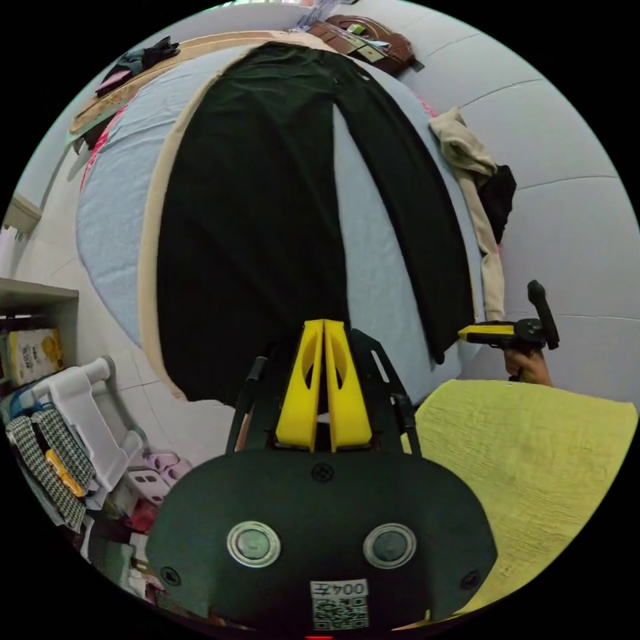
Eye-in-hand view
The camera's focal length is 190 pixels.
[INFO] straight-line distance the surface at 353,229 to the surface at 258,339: 8.1 inches.
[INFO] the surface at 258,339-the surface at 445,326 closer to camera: The surface at 258,339.
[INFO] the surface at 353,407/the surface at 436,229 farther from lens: The surface at 436,229.
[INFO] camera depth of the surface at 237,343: 7.7 inches.
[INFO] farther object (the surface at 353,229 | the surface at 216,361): The surface at 353,229.
